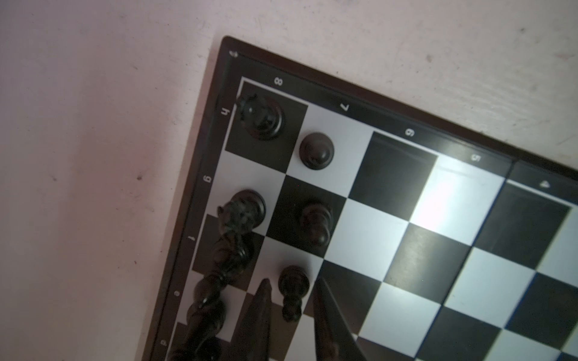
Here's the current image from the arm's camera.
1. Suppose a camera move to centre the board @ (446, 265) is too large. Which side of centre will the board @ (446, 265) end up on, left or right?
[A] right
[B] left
B
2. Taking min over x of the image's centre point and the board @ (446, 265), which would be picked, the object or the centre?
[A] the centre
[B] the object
A
